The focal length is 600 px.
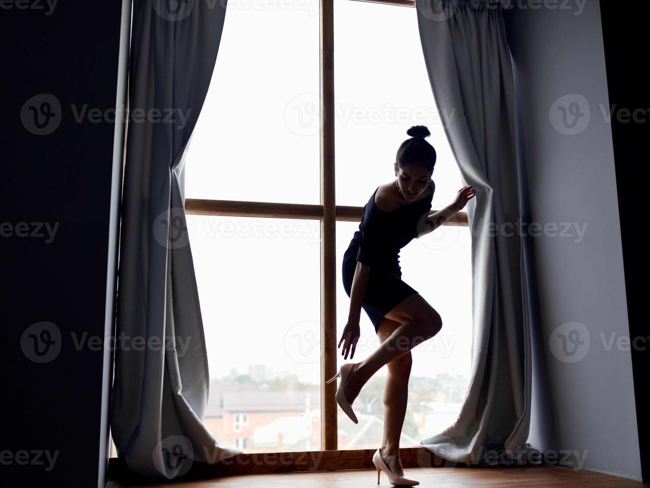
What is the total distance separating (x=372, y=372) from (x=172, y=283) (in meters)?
1.03

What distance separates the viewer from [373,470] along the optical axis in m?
2.82

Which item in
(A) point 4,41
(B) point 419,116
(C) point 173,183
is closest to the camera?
(A) point 4,41

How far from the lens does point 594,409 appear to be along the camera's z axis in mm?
2675

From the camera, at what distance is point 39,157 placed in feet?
7.25

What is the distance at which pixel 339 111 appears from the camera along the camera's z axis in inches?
131

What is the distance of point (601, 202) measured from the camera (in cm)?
271

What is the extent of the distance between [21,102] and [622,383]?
8.63 feet

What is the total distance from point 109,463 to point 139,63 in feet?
5.91

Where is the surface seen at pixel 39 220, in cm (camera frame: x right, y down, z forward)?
(-101, -8, 217)

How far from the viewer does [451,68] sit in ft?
10.8

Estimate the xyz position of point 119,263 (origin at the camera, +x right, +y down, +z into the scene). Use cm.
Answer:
(-90, 9, 266)

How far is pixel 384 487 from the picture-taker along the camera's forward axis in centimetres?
233

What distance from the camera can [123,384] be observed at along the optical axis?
257cm

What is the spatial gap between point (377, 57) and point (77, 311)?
218 centimetres

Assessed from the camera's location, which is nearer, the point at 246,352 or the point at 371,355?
the point at 371,355

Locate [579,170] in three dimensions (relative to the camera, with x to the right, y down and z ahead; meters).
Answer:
(1.22, -0.35, 2.87)

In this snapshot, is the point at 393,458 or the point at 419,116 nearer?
the point at 393,458

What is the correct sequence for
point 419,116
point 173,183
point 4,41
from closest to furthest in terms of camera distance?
point 4,41 < point 173,183 < point 419,116

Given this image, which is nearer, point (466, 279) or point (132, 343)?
point (132, 343)

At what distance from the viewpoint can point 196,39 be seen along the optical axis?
2997 mm

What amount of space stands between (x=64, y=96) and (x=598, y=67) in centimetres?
231

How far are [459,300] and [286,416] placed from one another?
112 cm
